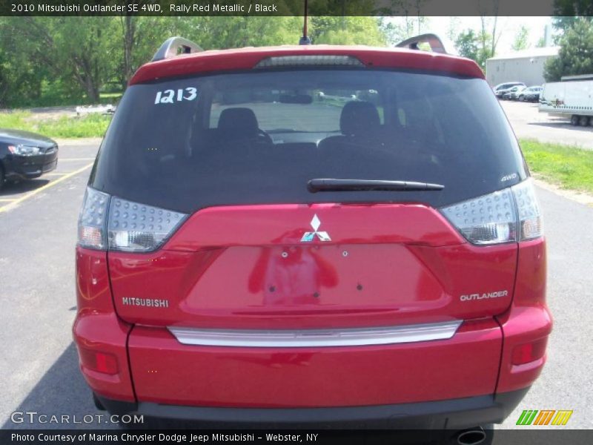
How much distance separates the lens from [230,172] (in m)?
2.31

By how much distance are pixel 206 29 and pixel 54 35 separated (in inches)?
448

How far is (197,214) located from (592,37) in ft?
166

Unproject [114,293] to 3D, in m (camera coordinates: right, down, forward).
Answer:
(-0.72, 0.28, 2.34)

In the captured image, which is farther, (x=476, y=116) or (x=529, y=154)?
(x=529, y=154)

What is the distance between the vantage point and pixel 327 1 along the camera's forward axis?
47938mm

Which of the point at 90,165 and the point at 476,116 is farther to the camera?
the point at 90,165

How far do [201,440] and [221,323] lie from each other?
101 centimetres

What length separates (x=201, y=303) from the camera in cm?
227

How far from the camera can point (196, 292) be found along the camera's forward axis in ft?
7.47

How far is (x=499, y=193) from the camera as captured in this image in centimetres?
234

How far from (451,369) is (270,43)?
4207 centimetres

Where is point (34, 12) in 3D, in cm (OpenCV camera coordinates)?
(-1926, -1544, 4381)

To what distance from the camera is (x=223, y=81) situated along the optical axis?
249 centimetres

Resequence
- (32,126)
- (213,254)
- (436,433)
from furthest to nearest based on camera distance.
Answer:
(32,126)
(436,433)
(213,254)

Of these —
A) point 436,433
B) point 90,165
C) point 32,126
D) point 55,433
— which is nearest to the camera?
point 436,433

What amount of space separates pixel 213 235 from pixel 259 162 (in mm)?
340

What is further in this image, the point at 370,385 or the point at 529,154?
the point at 529,154

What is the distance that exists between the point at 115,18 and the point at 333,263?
4724cm

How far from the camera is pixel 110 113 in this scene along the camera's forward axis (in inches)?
1121

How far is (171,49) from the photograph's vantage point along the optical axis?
3133mm

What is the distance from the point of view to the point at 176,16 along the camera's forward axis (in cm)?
4372

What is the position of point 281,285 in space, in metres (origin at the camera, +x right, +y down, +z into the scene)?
(-0.06, 0.24, 2.25)
